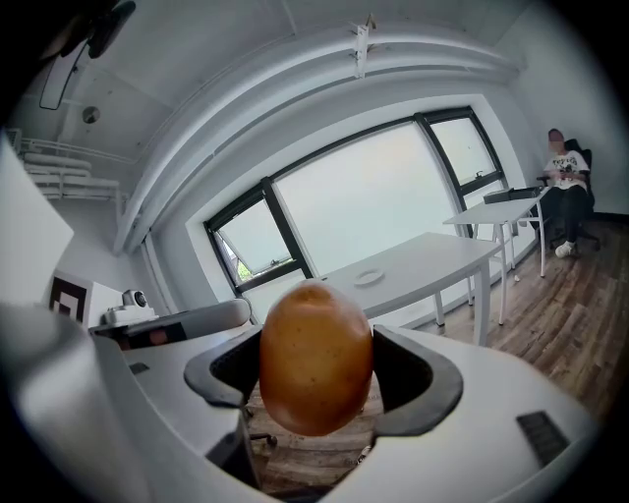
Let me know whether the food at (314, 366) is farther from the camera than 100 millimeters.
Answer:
no
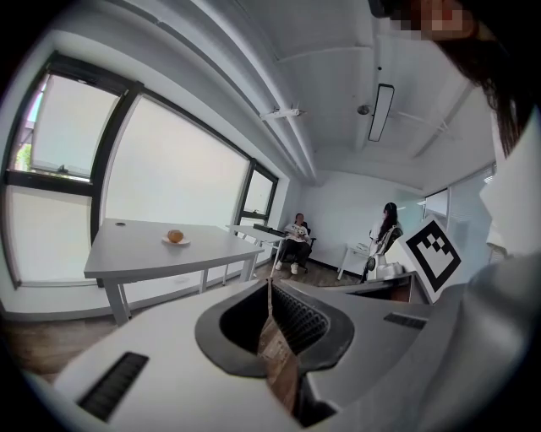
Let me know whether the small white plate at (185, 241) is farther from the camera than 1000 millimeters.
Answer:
no
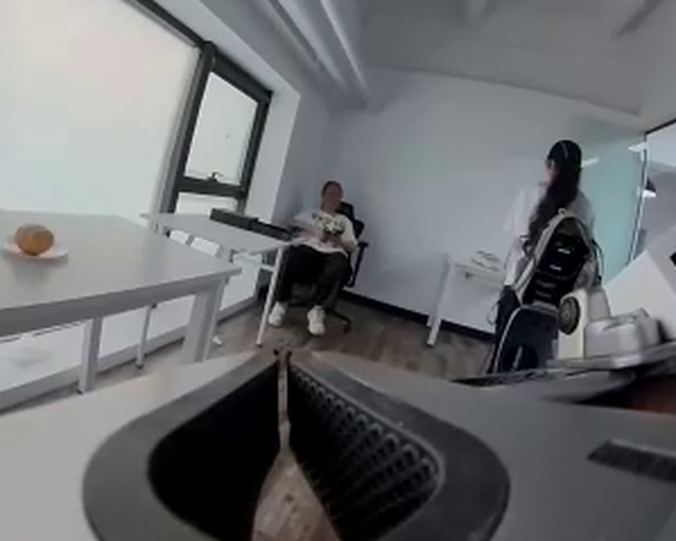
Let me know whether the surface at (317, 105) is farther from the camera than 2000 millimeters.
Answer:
yes
